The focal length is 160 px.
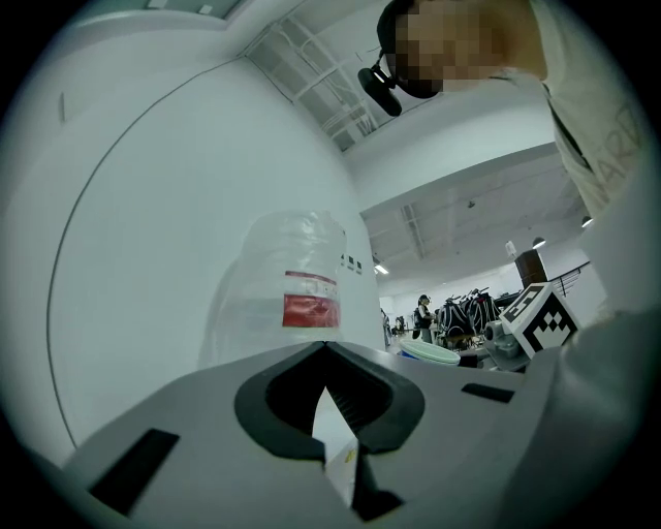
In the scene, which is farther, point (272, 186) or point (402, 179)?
point (402, 179)

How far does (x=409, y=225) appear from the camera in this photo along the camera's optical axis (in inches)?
147.03

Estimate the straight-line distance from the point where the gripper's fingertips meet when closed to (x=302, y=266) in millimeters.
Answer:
207

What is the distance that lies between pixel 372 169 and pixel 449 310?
2.32 m

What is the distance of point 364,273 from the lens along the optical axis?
130.6 cm

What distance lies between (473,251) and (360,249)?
16.900 feet

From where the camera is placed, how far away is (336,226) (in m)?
0.44

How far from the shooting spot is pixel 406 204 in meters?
1.61

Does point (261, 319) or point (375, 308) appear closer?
point (261, 319)

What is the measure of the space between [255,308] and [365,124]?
8.445ft

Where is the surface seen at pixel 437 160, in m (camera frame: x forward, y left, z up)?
(1.296, -1.157, 1.114)

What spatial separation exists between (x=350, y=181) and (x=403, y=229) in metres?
2.64

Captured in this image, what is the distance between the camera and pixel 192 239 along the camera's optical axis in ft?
1.09

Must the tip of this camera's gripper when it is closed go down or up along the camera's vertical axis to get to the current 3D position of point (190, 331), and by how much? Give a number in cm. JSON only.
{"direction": "down", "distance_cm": 10.3}

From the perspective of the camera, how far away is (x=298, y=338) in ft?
0.81

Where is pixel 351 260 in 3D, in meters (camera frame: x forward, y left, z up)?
(1.154, -0.163, 0.023)

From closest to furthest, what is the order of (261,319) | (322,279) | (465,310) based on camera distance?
(261,319)
(322,279)
(465,310)

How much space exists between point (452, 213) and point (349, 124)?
3.26 metres

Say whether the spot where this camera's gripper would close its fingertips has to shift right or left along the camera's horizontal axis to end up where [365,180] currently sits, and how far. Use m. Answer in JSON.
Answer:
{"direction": "right", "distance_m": 0.437}

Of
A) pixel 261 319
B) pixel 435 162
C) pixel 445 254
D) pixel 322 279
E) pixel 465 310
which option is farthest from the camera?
pixel 445 254

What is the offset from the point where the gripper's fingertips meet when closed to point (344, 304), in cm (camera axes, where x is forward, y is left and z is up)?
(78.2, -7.8, -18.3)

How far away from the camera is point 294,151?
90.9 cm

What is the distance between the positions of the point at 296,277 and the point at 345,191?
1.47m

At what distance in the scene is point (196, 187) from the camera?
35.7cm

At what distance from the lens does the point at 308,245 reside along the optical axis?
331 mm

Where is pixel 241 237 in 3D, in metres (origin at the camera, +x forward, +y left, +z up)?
(0.463, 0.288, 0.088)

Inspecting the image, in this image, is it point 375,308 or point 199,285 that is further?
point 375,308
